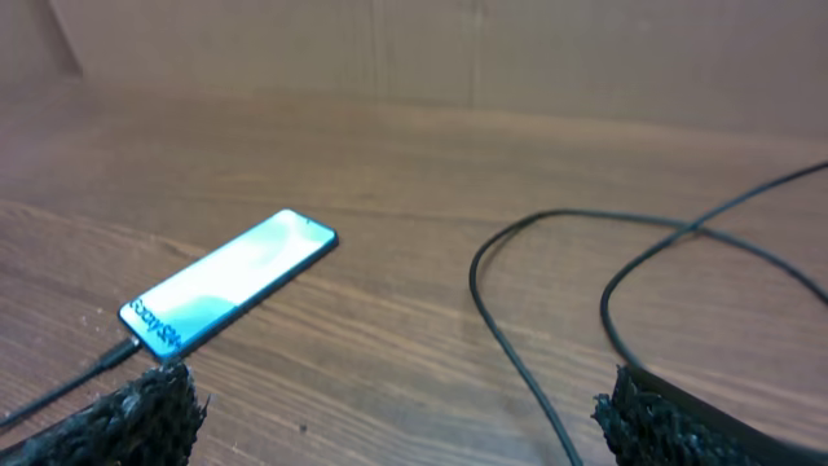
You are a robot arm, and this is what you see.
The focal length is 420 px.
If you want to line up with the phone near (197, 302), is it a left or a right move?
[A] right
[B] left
B
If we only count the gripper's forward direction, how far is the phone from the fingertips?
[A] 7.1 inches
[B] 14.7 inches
A
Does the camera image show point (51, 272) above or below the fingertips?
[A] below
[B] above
B
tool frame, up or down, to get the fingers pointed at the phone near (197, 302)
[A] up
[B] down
B
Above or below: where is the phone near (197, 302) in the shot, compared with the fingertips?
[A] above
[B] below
A
